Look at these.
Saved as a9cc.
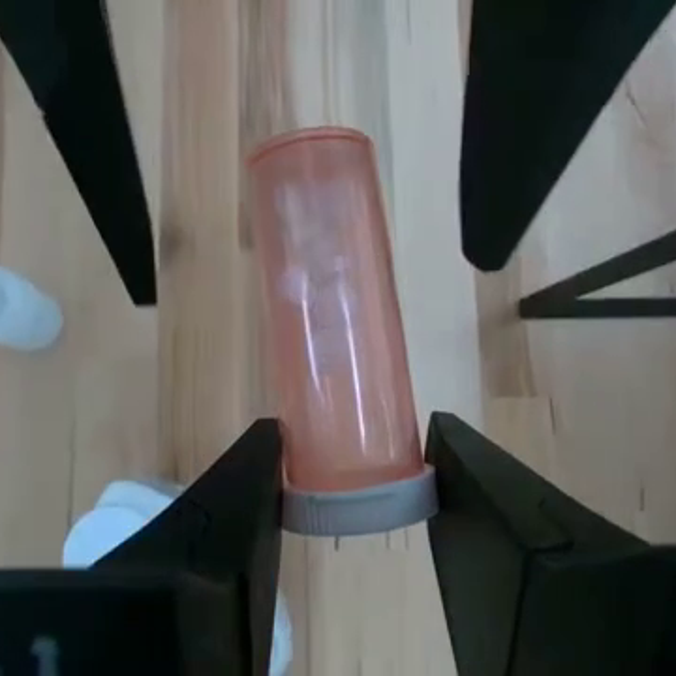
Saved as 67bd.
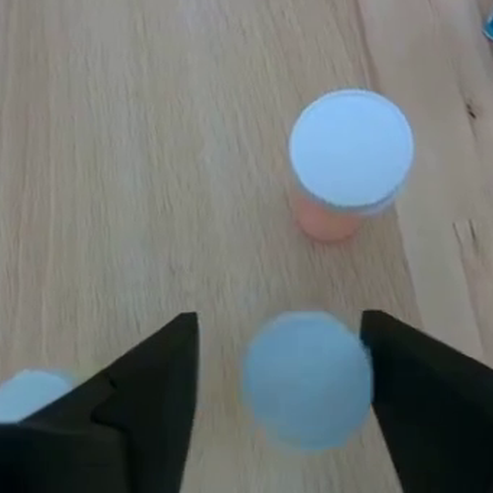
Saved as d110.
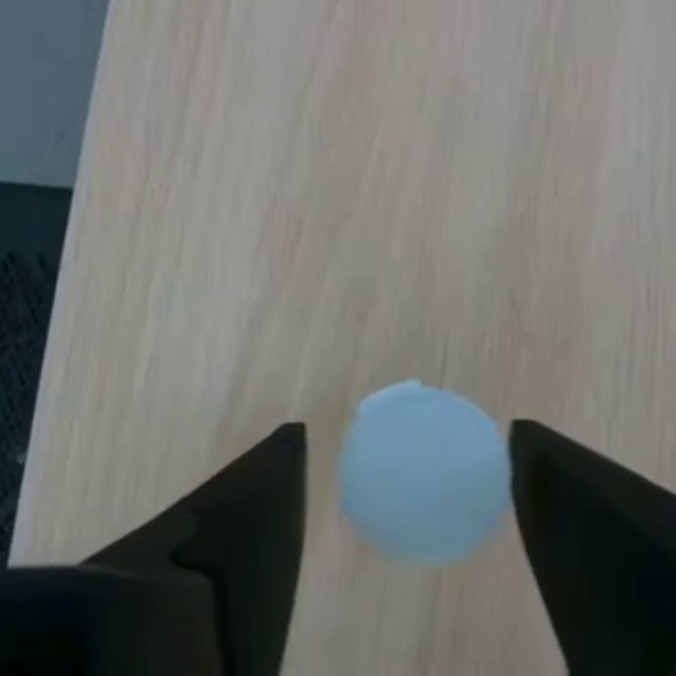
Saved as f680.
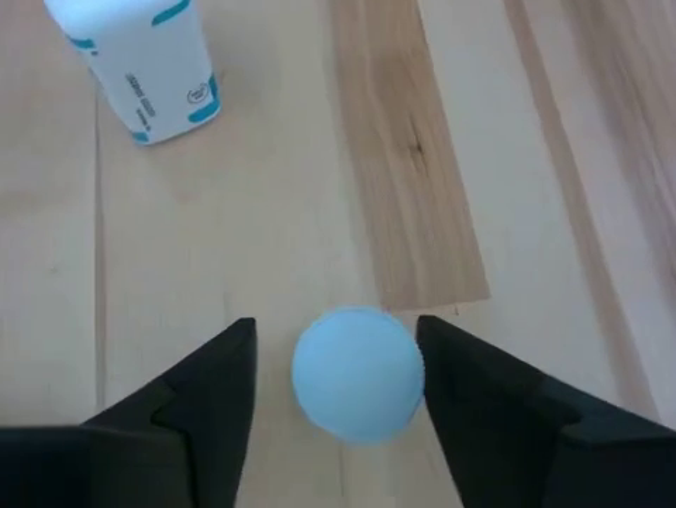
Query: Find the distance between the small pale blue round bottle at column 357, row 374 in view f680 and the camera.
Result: 0.087 metres
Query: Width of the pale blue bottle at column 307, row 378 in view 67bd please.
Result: 0.025 metres
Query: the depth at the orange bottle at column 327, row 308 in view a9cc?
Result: 0.096 metres
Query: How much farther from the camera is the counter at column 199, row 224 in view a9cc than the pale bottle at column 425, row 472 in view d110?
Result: 0.251 metres
